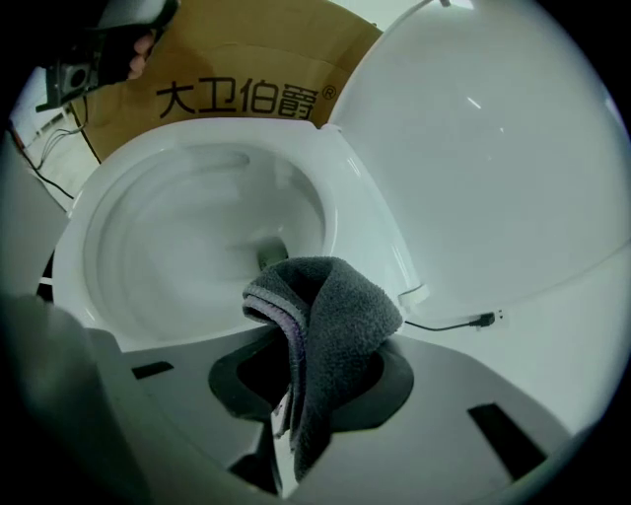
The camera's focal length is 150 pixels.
What's the distance between the surface at (426, 265) and the surface at (403, 146)? Tell me briefly. -> Looks like 13.8 cm.
What is the distance between the camera and the surface at (426, 265)? Tell me briefly. -> Approximately 13.6 cm.
The surface at (313, 114): how much farther than the surface at (334, 346)? Tell me briefly. -> 22.1 cm behind.
